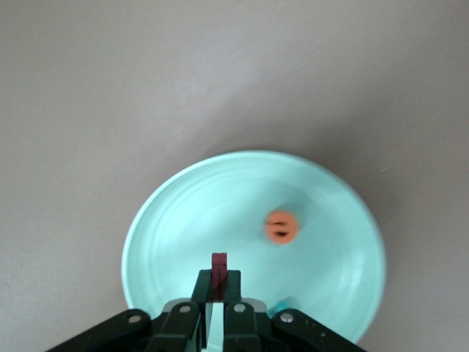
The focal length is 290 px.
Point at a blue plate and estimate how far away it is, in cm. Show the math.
Location: (212, 208)
Endpoints: (132, 225), (384, 255)
Apparent size = sqrt((384 - 132)**2 + (255 - 225)**2) = 254 px
Real size ~ 18.5 cm
Distance = focal length * real size / apparent size = 290 * 18.5 / 254 = 21.1 cm
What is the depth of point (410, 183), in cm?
22.1
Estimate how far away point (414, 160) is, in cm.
21.8
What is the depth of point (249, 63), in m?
0.206
